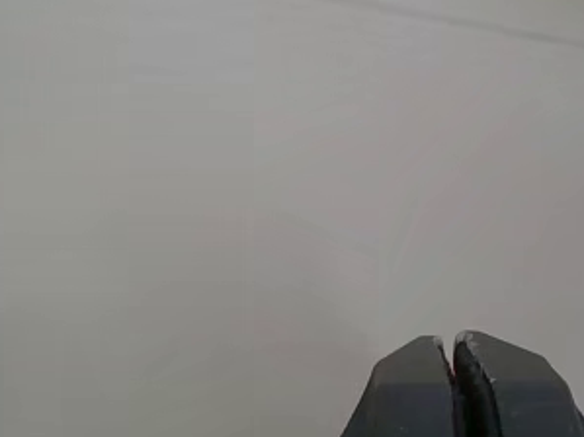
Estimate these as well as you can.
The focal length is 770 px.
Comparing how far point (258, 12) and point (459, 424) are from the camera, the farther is point (258, 12).
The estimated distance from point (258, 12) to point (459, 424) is 19 cm.
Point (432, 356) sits 8 cm from the camera.
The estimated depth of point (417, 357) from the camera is 8 cm.
